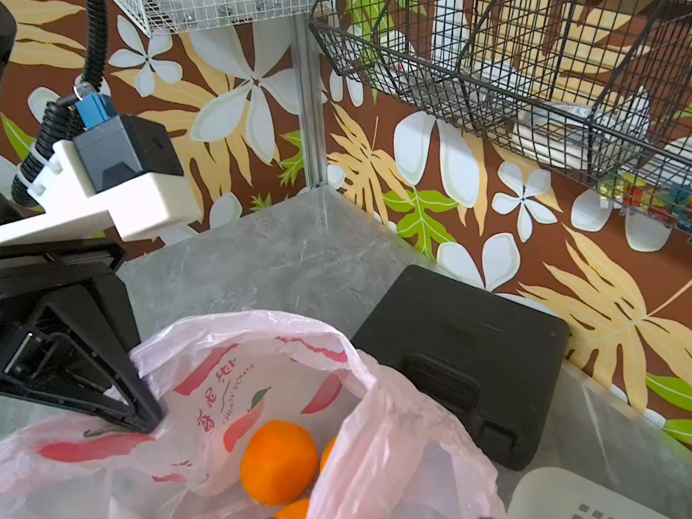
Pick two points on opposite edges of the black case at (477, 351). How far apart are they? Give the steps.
Real size ≈ 23.4 cm
Edge pixels: (392, 286), (548, 406)
Apparent size = √((548 - 392)² + (406 - 286)²) = 197 px
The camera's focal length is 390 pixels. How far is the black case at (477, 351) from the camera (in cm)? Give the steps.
Distance = focal length · real size / apparent size = 390 · 23.4 / 197 = 46.3 cm
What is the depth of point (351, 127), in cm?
73.6
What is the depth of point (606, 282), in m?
0.47
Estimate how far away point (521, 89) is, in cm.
44.5
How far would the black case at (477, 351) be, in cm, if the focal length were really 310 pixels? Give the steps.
Distance = focal length · real size / apparent size = 310 · 23.4 / 197 = 36.8 cm
